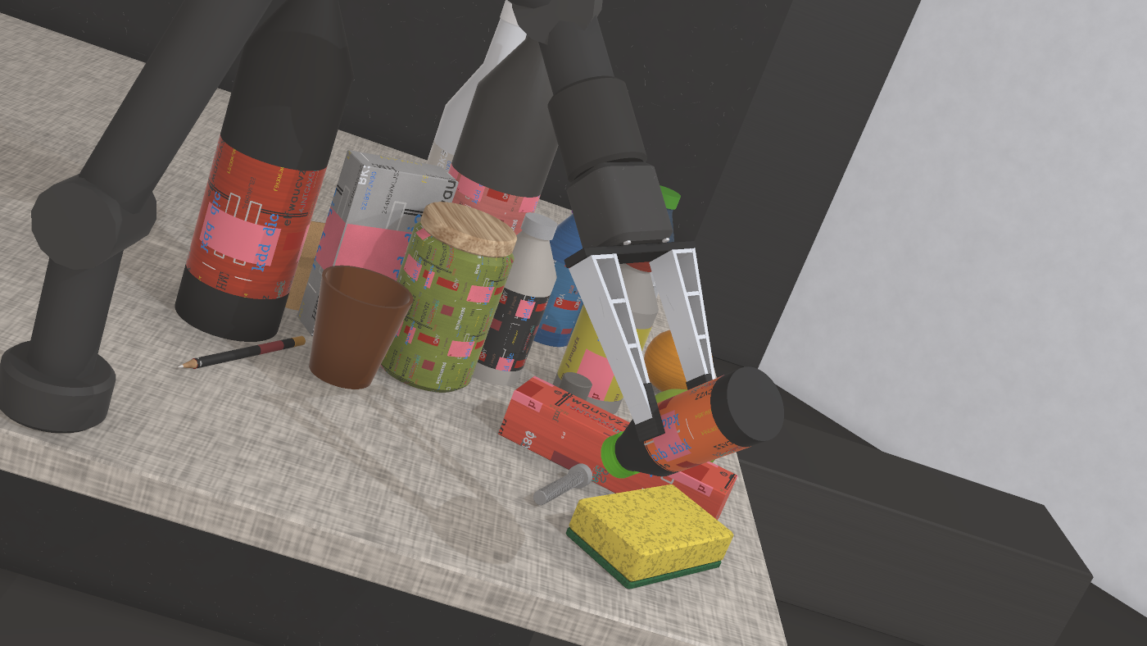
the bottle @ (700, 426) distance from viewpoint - 0.794 m
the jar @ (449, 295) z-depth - 1.082 m
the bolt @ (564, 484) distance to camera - 1.021 m
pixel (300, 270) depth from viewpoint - 1.163 m
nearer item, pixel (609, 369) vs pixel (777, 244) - pixel (609, 369)
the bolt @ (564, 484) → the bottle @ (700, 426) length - 0.250 m
